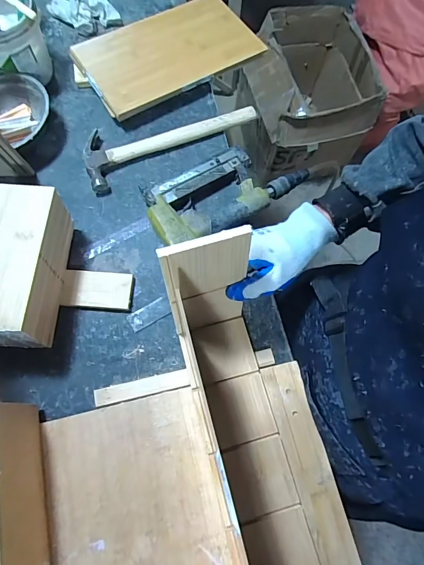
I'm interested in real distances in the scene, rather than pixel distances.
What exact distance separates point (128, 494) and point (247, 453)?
0.470ft

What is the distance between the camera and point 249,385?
0.46 metres

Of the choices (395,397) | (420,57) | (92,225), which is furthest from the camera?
(420,57)

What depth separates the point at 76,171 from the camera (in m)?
0.56

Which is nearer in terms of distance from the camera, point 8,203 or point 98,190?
point 8,203

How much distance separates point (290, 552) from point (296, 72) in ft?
5.27

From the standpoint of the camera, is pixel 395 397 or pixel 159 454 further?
pixel 159 454

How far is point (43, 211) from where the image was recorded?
0.43m

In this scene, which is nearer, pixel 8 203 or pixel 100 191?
pixel 8 203

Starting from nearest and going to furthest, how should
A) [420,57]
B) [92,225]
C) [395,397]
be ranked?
[395,397] < [92,225] < [420,57]

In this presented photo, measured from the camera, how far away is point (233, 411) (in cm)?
44.4

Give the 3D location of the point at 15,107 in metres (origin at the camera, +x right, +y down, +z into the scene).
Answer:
(-0.319, -0.285, 0.568)

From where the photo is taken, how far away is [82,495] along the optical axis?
1.355 feet

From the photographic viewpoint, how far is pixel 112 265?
0.52m

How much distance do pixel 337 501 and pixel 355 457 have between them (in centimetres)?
8.0

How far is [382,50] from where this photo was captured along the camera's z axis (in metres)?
1.29

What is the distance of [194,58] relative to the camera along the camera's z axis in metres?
0.61

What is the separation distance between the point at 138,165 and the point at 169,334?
0.909 ft

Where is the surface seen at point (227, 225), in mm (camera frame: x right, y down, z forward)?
(21, -85, 520)

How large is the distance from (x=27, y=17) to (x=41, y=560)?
68.2 cm

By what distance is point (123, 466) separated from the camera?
42.5 cm

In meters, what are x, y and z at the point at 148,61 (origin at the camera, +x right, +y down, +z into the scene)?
(-0.108, -0.376, 0.595)

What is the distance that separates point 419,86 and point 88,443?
1.46 metres
